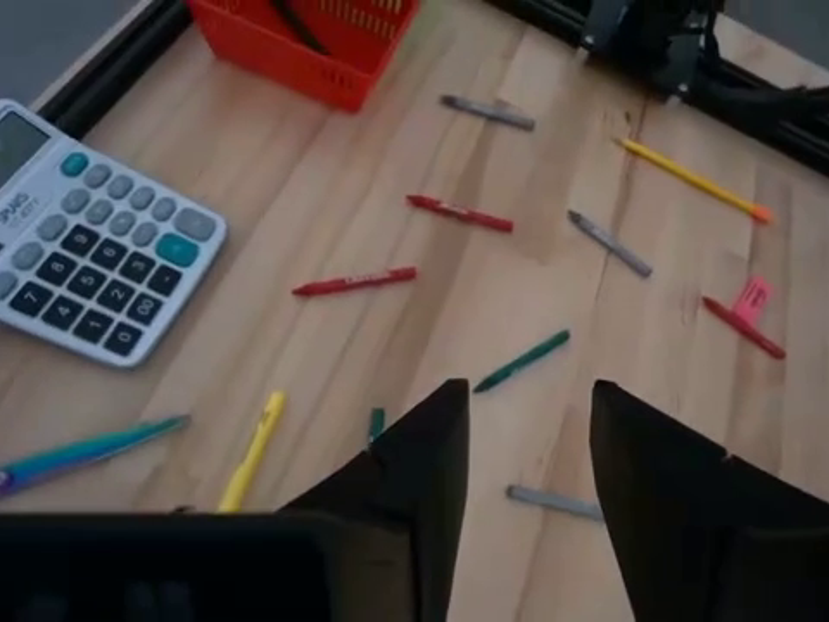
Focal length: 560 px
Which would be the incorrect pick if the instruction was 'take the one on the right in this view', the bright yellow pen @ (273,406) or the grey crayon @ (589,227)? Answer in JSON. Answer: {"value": "the bright yellow pen"}
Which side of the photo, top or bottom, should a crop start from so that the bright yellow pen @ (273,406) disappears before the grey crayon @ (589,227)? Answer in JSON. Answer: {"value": "bottom"}
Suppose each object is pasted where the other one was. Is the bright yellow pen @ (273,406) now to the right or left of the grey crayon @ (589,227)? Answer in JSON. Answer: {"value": "right"}
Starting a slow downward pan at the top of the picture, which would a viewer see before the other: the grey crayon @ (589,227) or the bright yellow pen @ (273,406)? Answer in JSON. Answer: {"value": "the grey crayon"}
